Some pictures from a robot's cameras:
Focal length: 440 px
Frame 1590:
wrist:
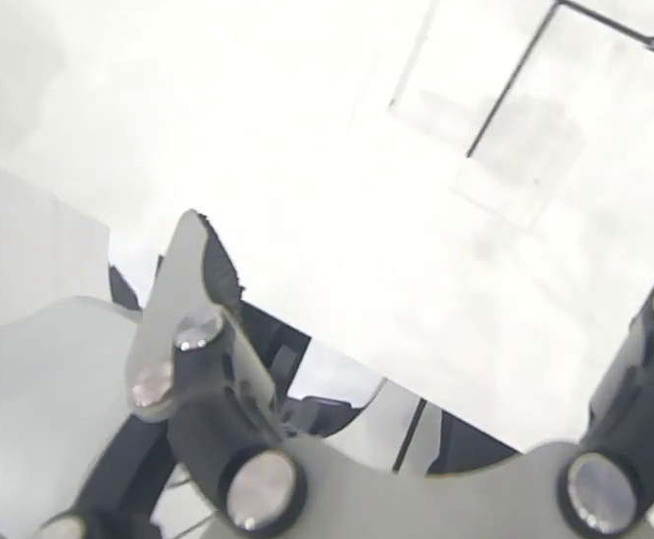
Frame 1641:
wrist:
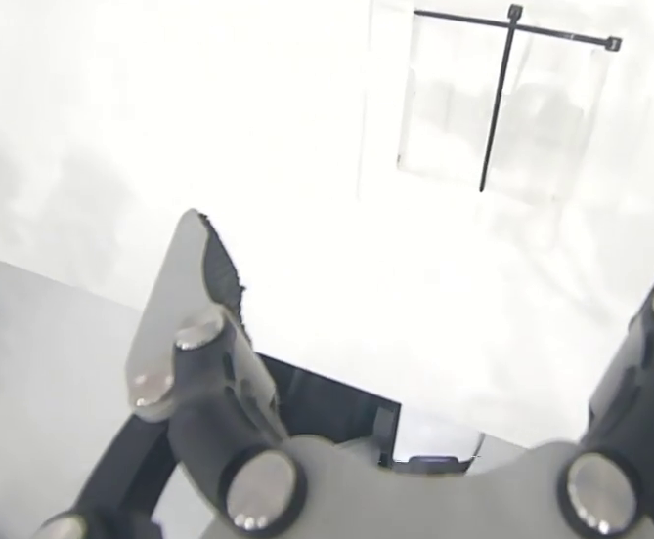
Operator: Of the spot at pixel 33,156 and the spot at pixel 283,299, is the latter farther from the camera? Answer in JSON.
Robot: {"answer": false}
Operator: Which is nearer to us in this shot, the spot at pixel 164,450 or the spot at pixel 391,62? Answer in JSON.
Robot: {"answer": "spot at pixel 164,450"}
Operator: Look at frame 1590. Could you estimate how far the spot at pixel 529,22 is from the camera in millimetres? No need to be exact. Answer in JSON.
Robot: {"answer_mm": 161}
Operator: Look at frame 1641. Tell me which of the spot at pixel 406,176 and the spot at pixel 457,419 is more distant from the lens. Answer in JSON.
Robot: {"answer": "spot at pixel 457,419"}
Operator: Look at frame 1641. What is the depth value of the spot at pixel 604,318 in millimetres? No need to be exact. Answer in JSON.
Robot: {"answer_mm": 209}
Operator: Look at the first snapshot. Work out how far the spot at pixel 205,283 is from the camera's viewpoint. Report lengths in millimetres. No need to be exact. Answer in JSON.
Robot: {"answer_mm": 110}
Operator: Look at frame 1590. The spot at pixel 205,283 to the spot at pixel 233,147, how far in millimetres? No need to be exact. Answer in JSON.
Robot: {"answer_mm": 199}
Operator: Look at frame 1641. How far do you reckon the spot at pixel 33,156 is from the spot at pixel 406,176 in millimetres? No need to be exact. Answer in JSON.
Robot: {"answer_mm": 304}
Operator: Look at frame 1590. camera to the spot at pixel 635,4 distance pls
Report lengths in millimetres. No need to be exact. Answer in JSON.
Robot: {"answer_mm": 133}
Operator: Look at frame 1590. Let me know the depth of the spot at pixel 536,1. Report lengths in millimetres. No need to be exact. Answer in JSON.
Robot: {"answer_mm": 155}
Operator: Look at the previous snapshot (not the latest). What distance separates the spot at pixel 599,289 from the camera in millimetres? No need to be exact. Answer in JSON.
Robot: {"answer_mm": 207}
